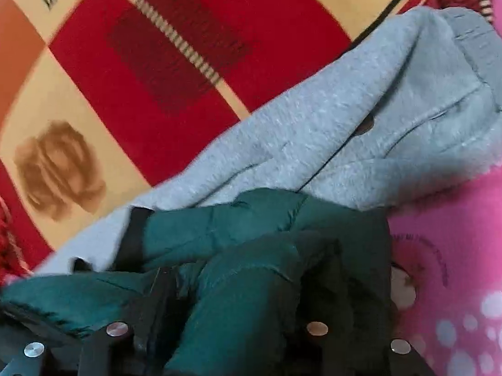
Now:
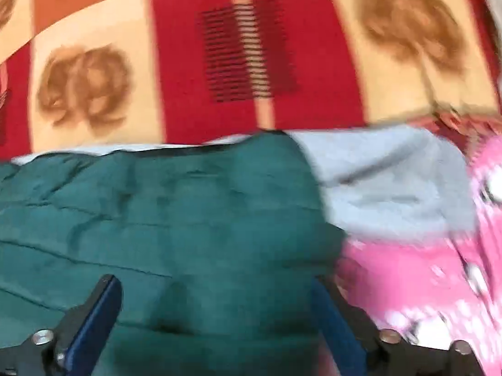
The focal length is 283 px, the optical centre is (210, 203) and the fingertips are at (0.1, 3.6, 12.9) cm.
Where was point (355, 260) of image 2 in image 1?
[416, 235]
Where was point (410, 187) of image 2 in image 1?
[442, 92]
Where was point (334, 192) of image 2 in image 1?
[358, 154]
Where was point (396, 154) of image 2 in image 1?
[404, 58]
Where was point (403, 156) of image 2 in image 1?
[409, 55]
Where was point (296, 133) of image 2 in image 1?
[276, 100]
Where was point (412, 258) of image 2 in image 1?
[489, 192]
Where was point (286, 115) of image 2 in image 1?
[254, 86]
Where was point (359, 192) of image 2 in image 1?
[387, 134]
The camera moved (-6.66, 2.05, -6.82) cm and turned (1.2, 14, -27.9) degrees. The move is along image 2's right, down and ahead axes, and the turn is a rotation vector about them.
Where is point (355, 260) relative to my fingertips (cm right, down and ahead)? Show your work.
Same point in image 1: (416, 235)
Lens distortion: too large to triangulate
Depth: about 23.6 cm
Right of the camera: about 13.6 cm
Down from the camera: about 5.4 cm
Offset = (right, down, depth) - fingertips = (13.6, 5.4, 23.6) - (0.1, 3.6, 12.9) = (13.5, 1.8, 10.7) cm
Between the fingers? no
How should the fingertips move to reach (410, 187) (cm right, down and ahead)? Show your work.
Same point in image 1: (442, 92)
Lens distortion: too large to triangulate
Depth: about 25.6 cm
Right of the camera: about 22.2 cm
Down from the camera: about -1.8 cm
Offset = (right, down, depth) - fingertips = (22.2, -1.8, 25.6) - (0.1, 3.6, 12.9) = (22.1, -5.4, 12.7) cm
Between the fingers? no
